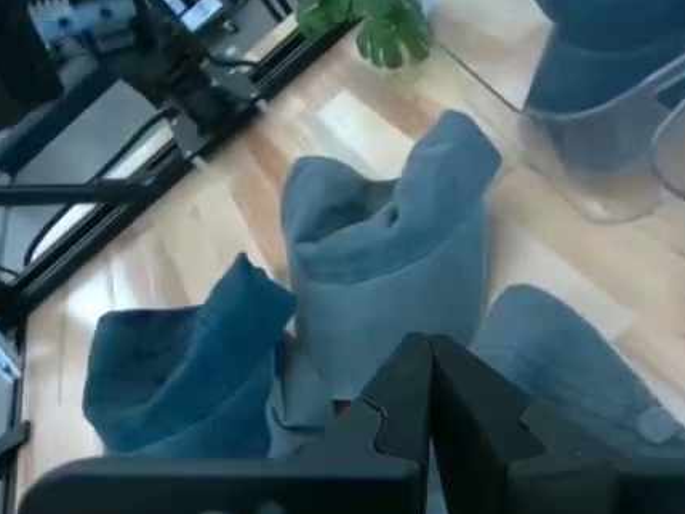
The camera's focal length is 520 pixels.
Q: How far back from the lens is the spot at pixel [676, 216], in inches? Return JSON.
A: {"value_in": 11.9}
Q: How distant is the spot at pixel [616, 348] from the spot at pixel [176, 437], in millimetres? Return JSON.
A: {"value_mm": 263}
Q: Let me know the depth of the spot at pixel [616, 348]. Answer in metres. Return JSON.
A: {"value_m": 0.280}
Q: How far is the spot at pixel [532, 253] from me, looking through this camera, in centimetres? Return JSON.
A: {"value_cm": 34.3}
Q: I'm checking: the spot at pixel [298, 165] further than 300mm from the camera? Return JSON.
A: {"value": true}
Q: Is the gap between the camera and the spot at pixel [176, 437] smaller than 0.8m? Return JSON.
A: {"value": true}
